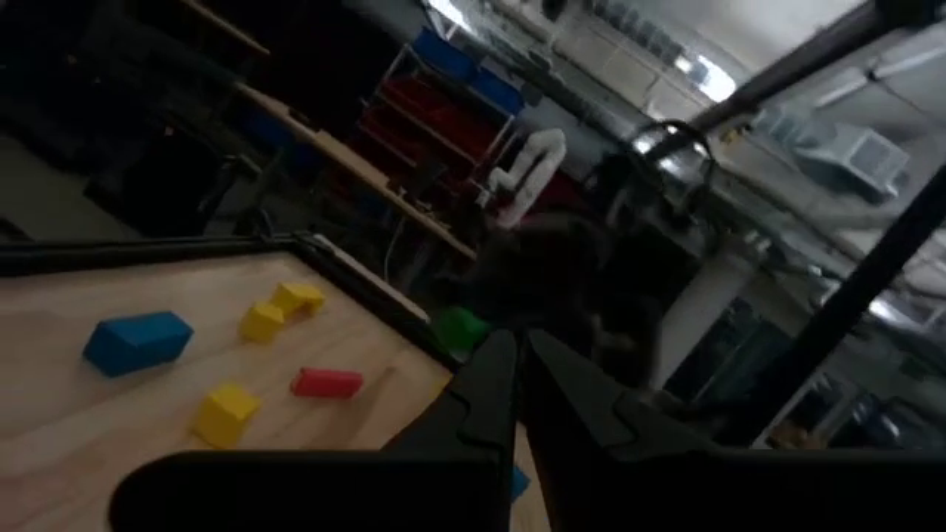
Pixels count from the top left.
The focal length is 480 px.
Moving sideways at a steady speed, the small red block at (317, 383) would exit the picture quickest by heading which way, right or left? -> left
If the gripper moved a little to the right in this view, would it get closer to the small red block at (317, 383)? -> no
